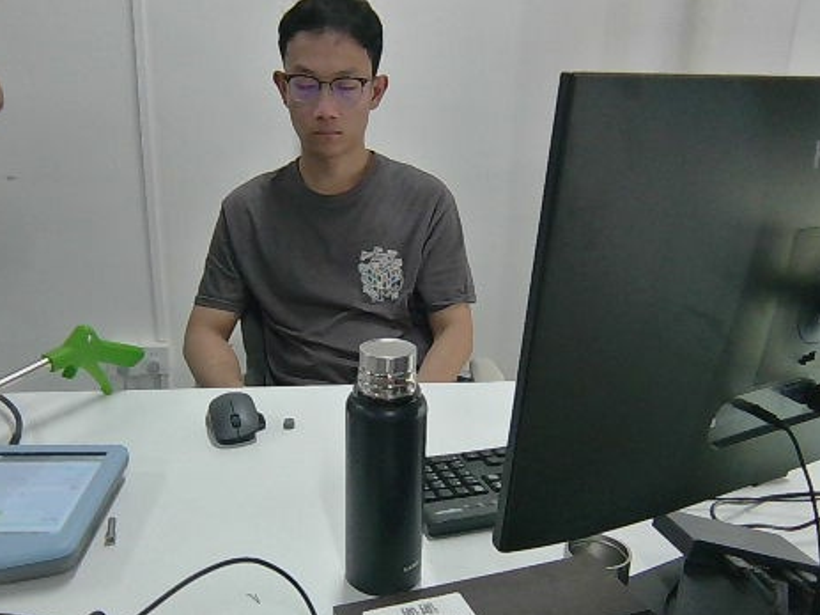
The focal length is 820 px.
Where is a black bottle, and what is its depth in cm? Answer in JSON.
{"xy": [385, 433], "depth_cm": 67.8}
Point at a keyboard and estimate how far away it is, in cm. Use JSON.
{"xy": [464, 481], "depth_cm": 89.3}
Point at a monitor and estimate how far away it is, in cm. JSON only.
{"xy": [723, 215], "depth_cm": 52.5}
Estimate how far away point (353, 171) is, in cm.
149.0
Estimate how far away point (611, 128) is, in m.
0.459
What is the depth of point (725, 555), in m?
0.704
